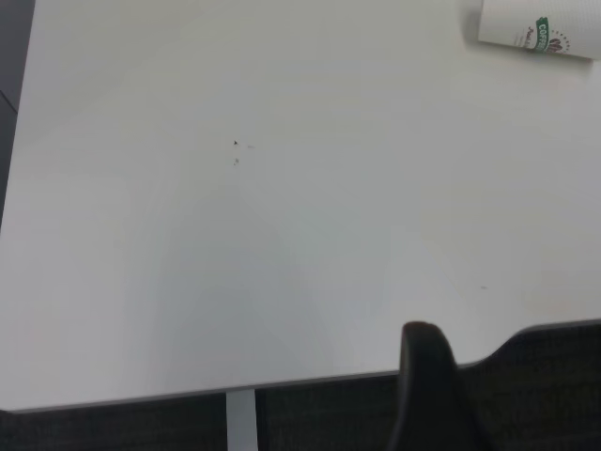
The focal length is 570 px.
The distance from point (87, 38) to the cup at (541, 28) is 18.7 in.
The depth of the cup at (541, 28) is 21.9 in.
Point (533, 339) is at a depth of 55.2 in.
